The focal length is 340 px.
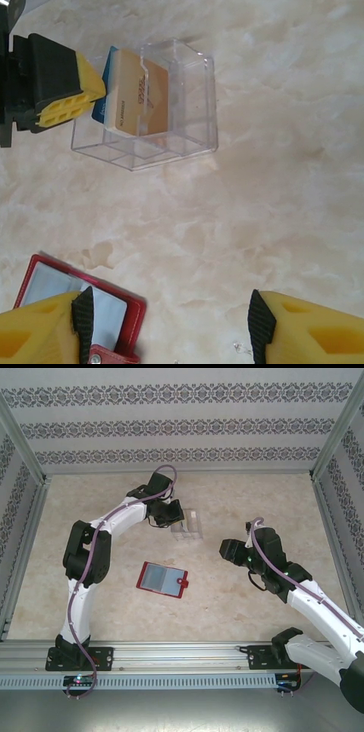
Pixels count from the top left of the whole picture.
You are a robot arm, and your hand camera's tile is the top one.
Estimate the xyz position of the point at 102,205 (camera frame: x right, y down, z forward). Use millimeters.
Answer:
(-83, 24, 348)

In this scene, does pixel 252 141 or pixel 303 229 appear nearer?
pixel 303 229

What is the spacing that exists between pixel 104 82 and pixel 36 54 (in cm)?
5.9

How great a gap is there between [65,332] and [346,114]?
0.831 feet

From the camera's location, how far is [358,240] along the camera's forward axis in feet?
0.747

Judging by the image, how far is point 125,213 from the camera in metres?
0.329

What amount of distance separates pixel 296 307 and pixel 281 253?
177mm

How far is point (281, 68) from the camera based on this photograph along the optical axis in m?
0.298

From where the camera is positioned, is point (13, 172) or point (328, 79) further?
point (13, 172)

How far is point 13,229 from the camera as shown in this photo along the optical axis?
407mm

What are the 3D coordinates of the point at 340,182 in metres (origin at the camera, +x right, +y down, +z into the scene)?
(0.114, 0.001, 0.245)

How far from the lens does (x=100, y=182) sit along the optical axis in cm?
36.0

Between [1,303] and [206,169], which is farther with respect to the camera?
[1,303]

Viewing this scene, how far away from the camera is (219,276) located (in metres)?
0.264

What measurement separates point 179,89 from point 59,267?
0.223 meters

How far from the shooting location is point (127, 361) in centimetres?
25.9

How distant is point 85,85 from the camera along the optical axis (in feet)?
0.835
